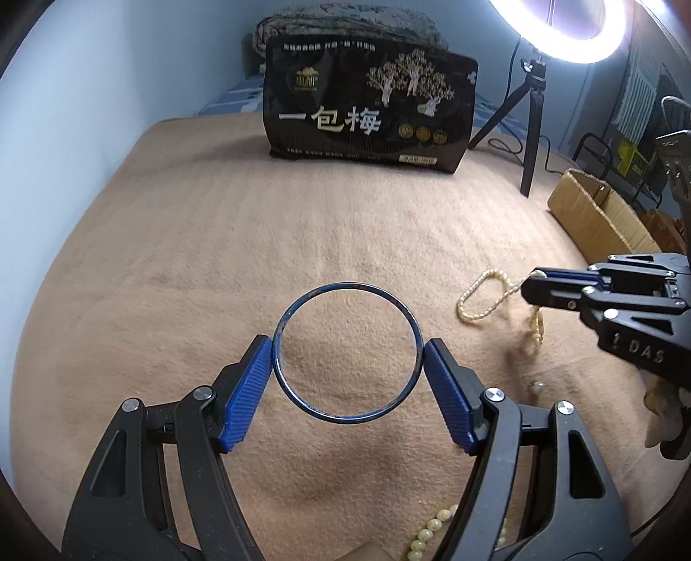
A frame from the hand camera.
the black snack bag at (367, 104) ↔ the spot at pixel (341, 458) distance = 30.6 centimetres
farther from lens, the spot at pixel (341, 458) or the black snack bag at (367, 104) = the black snack bag at (367, 104)
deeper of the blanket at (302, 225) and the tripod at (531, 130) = the tripod
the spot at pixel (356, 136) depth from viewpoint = 26.6 centimetres
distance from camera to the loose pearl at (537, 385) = 13.1 centimetres
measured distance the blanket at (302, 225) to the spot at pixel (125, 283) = 15.8 centimetres
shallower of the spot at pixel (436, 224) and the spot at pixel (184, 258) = the spot at pixel (184, 258)
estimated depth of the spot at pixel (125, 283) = 15.8 centimetres
